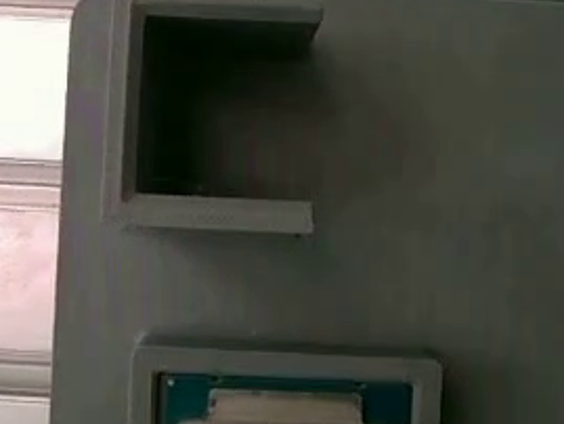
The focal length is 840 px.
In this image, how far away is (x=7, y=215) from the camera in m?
0.172

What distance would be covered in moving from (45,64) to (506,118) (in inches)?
3.78

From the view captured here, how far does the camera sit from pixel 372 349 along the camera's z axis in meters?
0.170

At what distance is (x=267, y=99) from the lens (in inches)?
6.62

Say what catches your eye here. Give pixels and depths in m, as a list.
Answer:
- computer processor (256, 391): 0.158 m
- grey tray (508, 284): 0.171 m

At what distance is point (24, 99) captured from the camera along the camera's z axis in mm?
172

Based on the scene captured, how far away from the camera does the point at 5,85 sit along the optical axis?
6.75 inches

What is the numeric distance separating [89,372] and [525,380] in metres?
0.087

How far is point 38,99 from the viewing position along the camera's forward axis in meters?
0.172

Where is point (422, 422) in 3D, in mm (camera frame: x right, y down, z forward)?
(26, 39, 159)

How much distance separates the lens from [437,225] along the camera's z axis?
0.170 metres

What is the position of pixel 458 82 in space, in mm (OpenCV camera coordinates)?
(36, -26, 170)

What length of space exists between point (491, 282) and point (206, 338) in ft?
0.191

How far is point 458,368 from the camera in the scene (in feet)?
0.562

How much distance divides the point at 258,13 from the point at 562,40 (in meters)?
0.072
